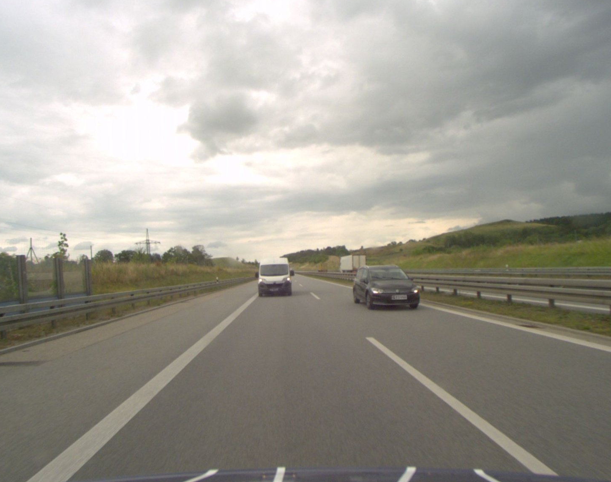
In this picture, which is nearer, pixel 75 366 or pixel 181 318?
pixel 75 366

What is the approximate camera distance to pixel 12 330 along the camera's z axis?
8.43 metres

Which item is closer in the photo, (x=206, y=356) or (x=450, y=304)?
(x=206, y=356)

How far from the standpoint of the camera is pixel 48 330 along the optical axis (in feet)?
35.3

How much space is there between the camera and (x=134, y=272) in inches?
997

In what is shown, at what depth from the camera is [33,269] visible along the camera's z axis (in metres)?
16.9

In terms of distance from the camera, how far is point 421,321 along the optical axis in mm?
11489

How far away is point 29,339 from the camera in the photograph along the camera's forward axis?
9.35 metres

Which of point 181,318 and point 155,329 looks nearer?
point 155,329

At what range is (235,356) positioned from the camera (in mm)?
7380

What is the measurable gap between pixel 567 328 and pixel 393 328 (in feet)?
12.9

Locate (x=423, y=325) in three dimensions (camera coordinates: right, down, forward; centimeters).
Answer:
(321, 236, 1066)

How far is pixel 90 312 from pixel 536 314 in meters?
13.8

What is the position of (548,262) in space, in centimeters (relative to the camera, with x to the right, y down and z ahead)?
(2185, 213, 3638)

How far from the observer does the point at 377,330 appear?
10181 millimetres

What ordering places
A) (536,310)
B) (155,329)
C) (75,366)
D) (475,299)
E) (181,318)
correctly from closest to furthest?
(75,366) < (155,329) < (536,310) < (181,318) < (475,299)

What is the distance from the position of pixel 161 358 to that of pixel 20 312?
4749mm

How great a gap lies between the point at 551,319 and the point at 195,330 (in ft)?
31.8

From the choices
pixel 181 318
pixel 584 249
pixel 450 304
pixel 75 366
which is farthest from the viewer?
pixel 584 249

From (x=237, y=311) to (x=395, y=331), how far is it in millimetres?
7835

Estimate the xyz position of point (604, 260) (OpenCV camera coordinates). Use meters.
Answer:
(22.41, 1.58, 30.55)

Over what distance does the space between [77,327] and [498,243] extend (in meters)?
60.5

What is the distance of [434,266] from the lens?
64452mm
